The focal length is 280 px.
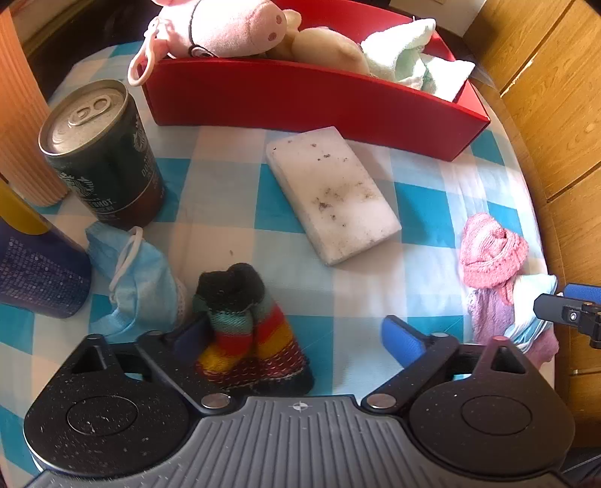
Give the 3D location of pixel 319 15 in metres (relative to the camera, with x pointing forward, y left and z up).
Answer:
(0.243, -0.023, 0.282)

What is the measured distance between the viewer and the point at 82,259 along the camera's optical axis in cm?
14.3

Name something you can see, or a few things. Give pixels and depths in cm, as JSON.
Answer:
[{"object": "red box", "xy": [301, 101], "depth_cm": 18.9}, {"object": "blue-and-white checked worktop", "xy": [233, 188], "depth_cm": 19.6}]

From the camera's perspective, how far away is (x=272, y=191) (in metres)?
0.201

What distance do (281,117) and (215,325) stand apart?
0.164 metres

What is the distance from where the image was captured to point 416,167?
0.764ft

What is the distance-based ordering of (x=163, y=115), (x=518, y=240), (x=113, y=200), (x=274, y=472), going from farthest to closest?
(x=163, y=115) > (x=518, y=240) > (x=113, y=200) > (x=274, y=472)

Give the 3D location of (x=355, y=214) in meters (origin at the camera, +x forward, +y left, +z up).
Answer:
(0.183, -0.037, 0.026)

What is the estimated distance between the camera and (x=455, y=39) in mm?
791

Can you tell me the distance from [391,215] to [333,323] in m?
0.084

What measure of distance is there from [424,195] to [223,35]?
0.655ft

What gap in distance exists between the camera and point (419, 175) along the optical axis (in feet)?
0.756

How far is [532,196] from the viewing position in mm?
547

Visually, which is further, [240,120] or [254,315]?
[240,120]

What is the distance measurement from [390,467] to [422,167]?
0.247m

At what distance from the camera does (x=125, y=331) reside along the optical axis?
11.5 centimetres

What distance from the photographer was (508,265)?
0.531 ft

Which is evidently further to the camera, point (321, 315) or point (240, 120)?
point (240, 120)
